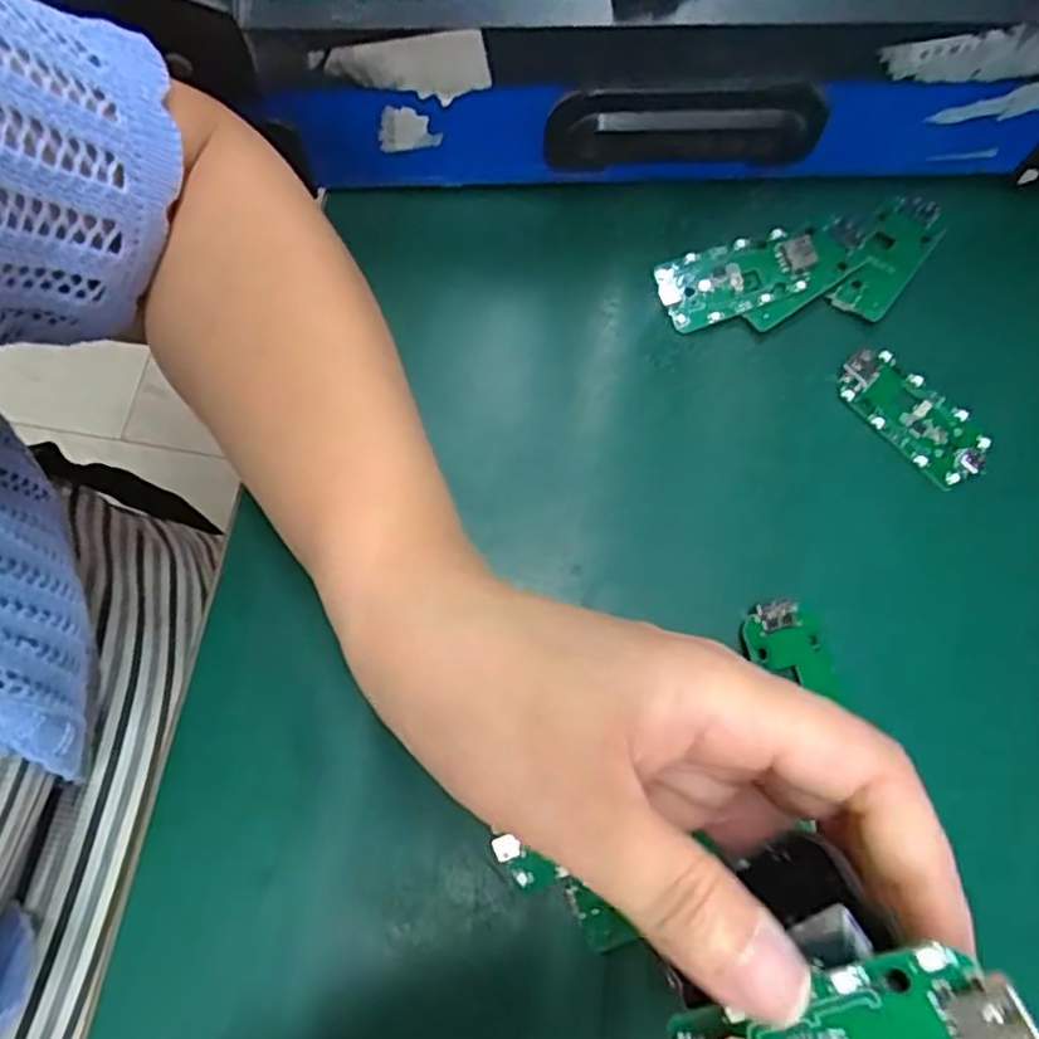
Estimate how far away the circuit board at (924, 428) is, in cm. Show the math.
Opposite edges: (849, 357), (980, 474)
Physical size ≈ 6.9 cm
Apparent size = sqrt((980 - 849)^2 + (474 - 357)^2) = 176 px
Focal length ≈ 770 px
Distance = focal length * physical size / apparent size = 770 * 6.9 / 176 = 30.2 cm
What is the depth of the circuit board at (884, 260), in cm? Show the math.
Opposite edges: (923, 198), (855, 316)
Physical size ≈ 5.7 cm
Apparent size = sqrt((923 - 855)^2 + (316 - 198)^2) = 136 px
Distance = focal length * physical size / apparent size = 770 * 5.7 / 136 = 32.3 cm
